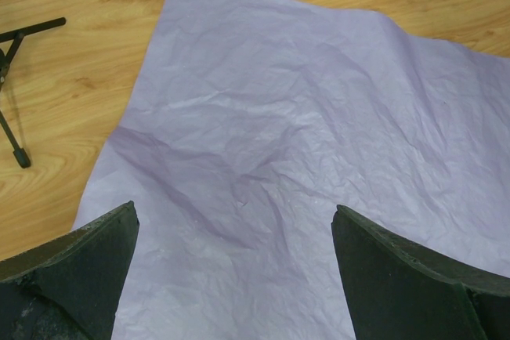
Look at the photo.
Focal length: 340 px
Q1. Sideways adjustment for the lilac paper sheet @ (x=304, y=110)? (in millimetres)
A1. Right by 82 millimetres.

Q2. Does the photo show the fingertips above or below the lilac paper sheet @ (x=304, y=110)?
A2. Below.

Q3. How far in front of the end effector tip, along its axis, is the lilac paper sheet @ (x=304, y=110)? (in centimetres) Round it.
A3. 24 centimetres.

